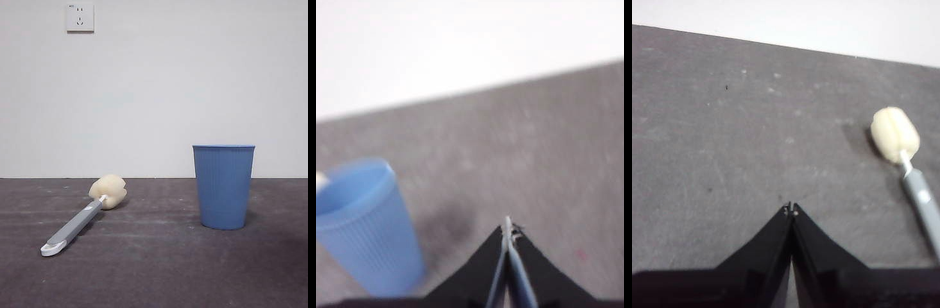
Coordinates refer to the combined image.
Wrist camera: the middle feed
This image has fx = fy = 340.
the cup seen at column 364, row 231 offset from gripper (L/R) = left by 11.0 centimeters
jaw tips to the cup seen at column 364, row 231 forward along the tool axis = 11.2 centimeters
